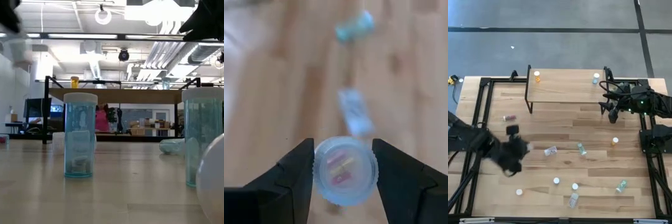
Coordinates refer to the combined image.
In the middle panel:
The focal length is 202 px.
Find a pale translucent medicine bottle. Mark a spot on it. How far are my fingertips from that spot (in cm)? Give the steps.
Where the fingertips would meet: pixel (347, 148), depth ≈ 11.0 cm
Pale translucent medicine bottle: pixel (344, 171), depth ≈ 9.1 cm
Forward = object depth − fingertip depth = 9.1 − 11.0 = -1.9 cm
Right of the fingertips ≈ -0.3 cm
Down from the fingertips ≈ 0.7 cm
Total distance = √(forward² + right² + down²) = √((-1.9)² + (-0.3)² + 0.7²) = 2.0 cm
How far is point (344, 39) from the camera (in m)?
0.356
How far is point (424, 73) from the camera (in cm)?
30.1
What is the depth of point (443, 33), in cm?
31.8
